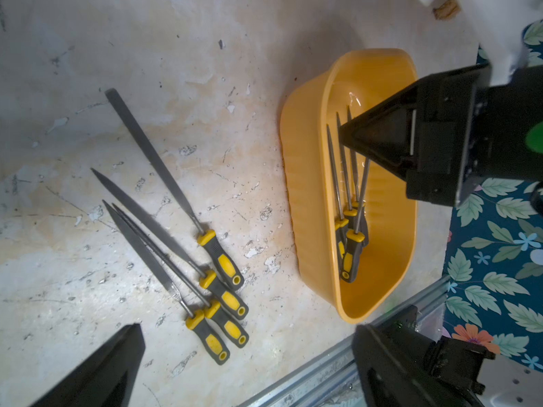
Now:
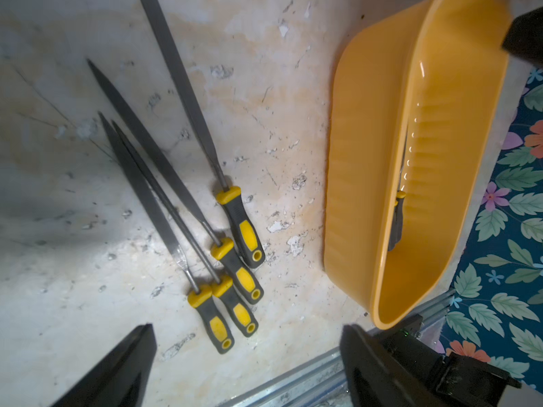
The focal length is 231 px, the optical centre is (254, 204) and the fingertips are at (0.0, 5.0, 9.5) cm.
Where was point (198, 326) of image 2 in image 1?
[198, 344]
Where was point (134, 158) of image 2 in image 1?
[131, 225]
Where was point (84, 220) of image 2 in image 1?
[100, 276]
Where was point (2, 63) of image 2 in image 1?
[38, 186]
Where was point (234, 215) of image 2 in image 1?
[212, 252]
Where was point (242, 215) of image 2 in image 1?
[219, 250]
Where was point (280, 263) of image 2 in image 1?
[262, 281]
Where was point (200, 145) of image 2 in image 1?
[179, 204]
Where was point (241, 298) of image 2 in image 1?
[230, 316]
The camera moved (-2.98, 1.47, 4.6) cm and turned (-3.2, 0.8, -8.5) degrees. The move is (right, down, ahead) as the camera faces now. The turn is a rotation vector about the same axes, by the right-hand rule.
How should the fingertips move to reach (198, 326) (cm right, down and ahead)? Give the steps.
Match in image 1: (198, 344)
Lens distortion: small
With the camera's turn undone = (198, 344) rotated by (3.2, -0.8, 8.5) degrees = (178, 318)
Parallax in x = 178 − 198 = -20 px
Pixels from centre = 178 − 254 = -76 px
Depth = (focal length × move right − pixels from centre × move ahead) ÷ parallax = (231 × (-2.98) − (-76) × 4.6) ÷ (-20) = (-688.38 − (-349.6)) ÷ (-20) = -338.78 ÷ (-20) = 16.9 cm
Right of the camera ≈ -4.1 cm
Down from the camera ≈ 8.3 cm
From the fingertips = (right, down, depth) − fingertips = (-4.1, 8.3, 16.9) − (0.0, 5.0, 9.5) = (-4.1, 3.3, 7.4) cm
Would closing now pinch that exact spot? no
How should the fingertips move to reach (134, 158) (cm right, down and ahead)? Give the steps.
Match in image 1: (131, 225)
Lens distortion: small, but non-square pixels can throw off triangulation
Depth by eye ≈ 12.4 cm
Right of the camera = (x − centre x) × depth ÷ focal length = (134 − 254) × 12.4 ÷ 231 = -6.4 cm
Down from the camera = (y − centre y) × depth ÷ focal length = (158 − 204) × 12.4 ÷ 231 = -2.5 cm
From the fingertips = (right, down, depth) − fingertips = (-6.4, -2.5, 12.4) − (0.0, 5.0, 9.5) = (-6.4, -7.5, 2.9) cm
Would closing now pinch that exact spot? no
